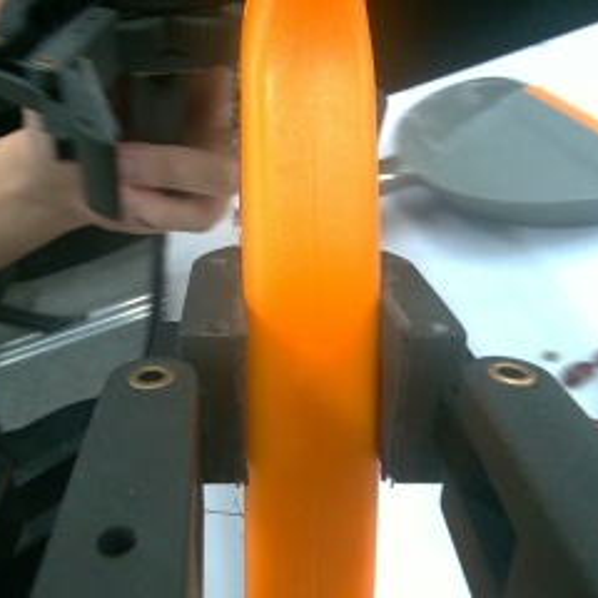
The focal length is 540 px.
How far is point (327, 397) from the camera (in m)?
0.085
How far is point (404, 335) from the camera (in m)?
0.077
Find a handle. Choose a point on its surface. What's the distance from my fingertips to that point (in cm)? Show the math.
Where the fingertips would meet: at (300, 340), depth ≈ 11.2 cm
Handle: at (310, 300), depth ≈ 8.1 cm
Forward = object depth − fingertip depth = 8.1 − 11.2 = -3.1 cm
Right of the fingertips ≈ -0.1 cm
Down from the fingertips ≈ -0.8 cm
Distance = √(forward² + right² + down²) = √((-3.1)² + (-0.1)² + (-0.8)²) = 3.2 cm
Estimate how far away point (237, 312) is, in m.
0.081
